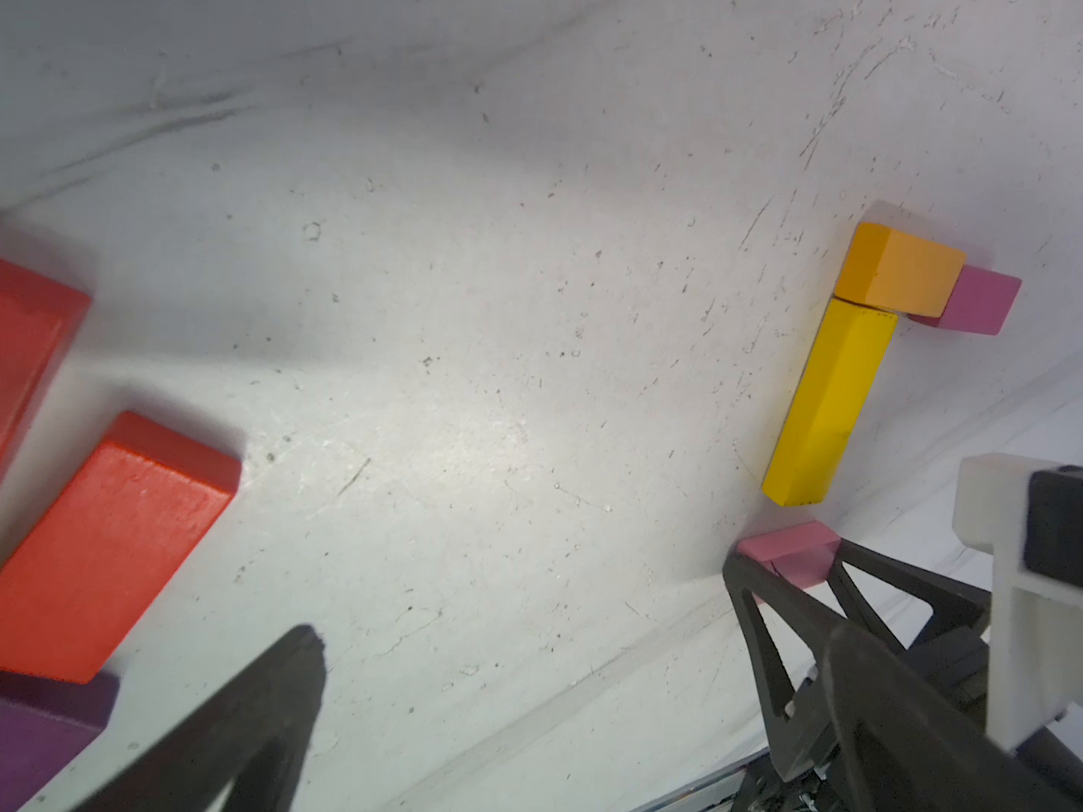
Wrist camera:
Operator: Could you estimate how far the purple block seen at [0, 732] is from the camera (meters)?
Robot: I'd estimate 0.119 meters.
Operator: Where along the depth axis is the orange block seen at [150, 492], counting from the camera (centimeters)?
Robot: Roughly 11.5 centimeters.
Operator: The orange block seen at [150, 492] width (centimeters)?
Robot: Close to 3.0 centimeters.
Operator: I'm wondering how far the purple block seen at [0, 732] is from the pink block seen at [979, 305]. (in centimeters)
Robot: Best guess: 37.2 centimeters.
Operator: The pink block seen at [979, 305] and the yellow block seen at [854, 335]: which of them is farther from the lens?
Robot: The pink block is further.
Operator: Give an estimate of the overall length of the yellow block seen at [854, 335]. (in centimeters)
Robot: It measures roughly 8.9 centimeters.
